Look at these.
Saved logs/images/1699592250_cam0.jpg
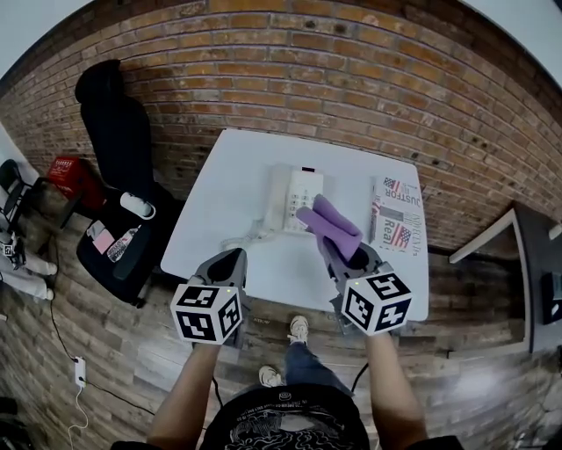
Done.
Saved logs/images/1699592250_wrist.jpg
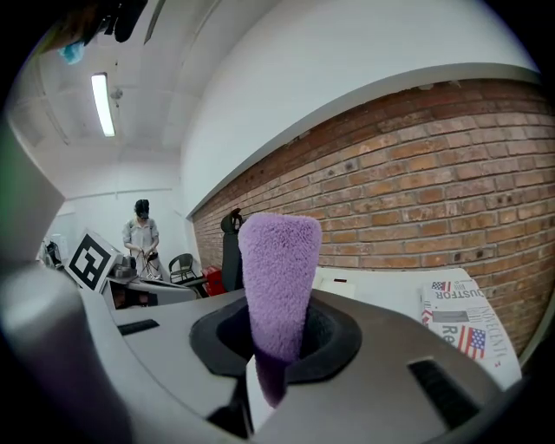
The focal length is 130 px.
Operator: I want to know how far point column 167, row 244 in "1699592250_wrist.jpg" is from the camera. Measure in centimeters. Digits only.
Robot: 224.6
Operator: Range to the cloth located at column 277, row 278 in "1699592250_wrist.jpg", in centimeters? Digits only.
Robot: 6.0
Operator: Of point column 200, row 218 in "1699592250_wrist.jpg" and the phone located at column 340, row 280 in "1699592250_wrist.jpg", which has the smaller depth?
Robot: phone located at column 340, row 280 in "1699592250_wrist.jpg"
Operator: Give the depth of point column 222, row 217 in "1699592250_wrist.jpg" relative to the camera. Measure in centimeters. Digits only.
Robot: 139.3
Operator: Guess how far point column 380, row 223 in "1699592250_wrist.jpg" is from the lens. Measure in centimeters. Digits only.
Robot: 44.0
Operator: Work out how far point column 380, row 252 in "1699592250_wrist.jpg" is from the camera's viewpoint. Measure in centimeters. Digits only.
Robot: 44.6
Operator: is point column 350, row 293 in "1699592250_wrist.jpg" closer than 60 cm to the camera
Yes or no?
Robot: yes
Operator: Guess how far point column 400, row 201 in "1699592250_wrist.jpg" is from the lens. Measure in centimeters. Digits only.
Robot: 38.2
